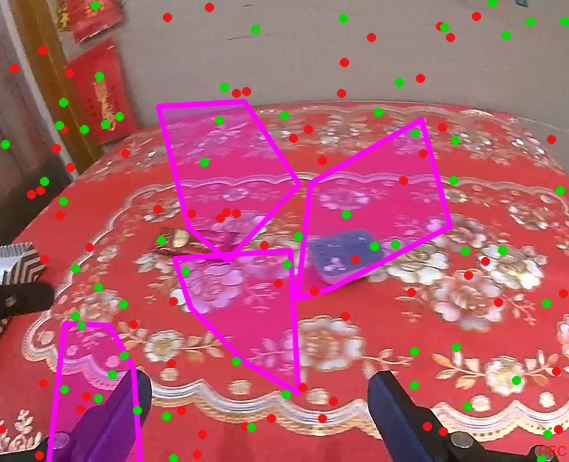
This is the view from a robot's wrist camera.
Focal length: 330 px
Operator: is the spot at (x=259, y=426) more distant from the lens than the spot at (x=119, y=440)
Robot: Yes.
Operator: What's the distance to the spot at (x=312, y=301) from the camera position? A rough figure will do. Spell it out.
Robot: Twenty-three centimetres.
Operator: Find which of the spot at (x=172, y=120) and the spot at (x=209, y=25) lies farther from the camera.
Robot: The spot at (x=172, y=120).
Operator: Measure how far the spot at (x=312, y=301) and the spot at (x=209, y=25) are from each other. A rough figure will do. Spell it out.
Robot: Sixty centimetres.
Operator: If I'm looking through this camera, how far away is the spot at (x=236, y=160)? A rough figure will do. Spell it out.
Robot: Forty-four centimetres.
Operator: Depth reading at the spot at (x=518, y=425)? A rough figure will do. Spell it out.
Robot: Thirteen centimetres.
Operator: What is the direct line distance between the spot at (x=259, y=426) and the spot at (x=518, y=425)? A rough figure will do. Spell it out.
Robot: Sixteen centimetres.
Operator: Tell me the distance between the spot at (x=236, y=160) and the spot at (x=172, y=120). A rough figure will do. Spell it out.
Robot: Thirty-seven centimetres.
